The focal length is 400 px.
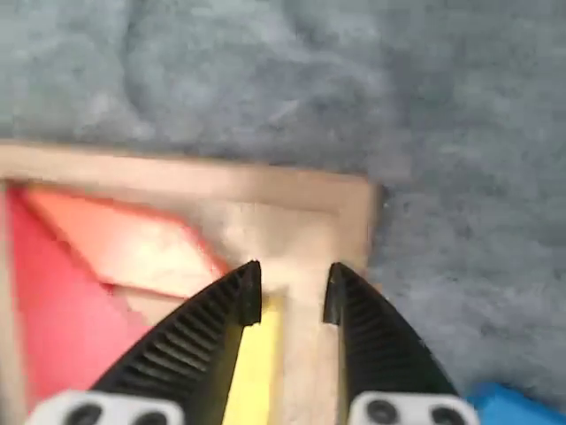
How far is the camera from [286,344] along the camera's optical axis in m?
0.145

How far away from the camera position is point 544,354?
13.5 centimetres

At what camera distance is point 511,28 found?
0.107 meters

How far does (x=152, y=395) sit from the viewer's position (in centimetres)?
7.7

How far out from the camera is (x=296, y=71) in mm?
115

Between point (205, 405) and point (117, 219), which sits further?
point (117, 219)

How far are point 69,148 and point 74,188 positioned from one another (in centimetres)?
1.3

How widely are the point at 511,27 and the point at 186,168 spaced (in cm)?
10.0

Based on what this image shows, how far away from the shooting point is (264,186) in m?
0.126

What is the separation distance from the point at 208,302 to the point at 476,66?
0.317 ft

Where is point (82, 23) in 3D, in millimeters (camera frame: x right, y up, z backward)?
(-57, 53, -116)

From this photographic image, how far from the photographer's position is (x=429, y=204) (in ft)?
0.407

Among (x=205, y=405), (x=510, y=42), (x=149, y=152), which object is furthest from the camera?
(x=149, y=152)

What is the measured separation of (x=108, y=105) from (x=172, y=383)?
0.280ft

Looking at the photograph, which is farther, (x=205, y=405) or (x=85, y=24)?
(x=85, y=24)

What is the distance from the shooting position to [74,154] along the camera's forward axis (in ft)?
0.421

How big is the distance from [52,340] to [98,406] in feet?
0.314

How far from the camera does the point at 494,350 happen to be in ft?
0.448

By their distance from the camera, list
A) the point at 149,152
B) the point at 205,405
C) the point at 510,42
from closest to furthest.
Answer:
the point at 205,405, the point at 510,42, the point at 149,152

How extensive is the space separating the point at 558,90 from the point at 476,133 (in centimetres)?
2.4

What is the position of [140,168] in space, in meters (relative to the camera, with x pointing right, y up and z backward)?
(-0.044, 0.012, -0.128)

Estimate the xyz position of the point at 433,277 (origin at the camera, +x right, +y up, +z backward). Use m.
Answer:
(0.050, -0.023, -0.131)
